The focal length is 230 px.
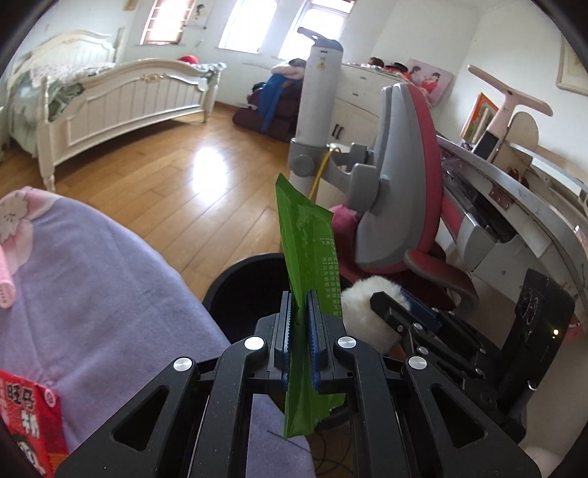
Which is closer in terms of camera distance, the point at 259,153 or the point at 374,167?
the point at 374,167

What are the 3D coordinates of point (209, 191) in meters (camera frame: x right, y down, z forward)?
(-0.488, -0.303, 1.195)

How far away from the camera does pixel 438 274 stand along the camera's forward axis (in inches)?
12.42

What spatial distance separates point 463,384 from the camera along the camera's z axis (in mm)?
82

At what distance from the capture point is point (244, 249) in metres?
0.970

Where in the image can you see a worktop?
[110,294]

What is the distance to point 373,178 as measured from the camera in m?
0.376

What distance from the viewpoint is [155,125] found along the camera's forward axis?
5.498ft

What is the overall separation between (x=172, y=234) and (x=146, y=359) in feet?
2.956

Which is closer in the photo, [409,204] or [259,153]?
[409,204]

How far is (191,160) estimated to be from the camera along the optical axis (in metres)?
1.390

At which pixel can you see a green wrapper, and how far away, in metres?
(308, 250), 0.140 metres

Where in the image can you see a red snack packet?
[29, 422]

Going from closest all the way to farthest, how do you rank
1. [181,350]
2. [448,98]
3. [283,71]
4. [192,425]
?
[192,425], [181,350], [448,98], [283,71]

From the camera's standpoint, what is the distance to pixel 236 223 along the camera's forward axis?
3.519 ft

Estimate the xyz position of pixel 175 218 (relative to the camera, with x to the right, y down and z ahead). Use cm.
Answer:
(-56.5, -12.7, 95.4)

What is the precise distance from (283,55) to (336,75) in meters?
2.846

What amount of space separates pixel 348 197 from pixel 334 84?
0.252 meters

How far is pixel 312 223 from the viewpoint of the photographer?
0.149 metres

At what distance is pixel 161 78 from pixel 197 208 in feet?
4.020
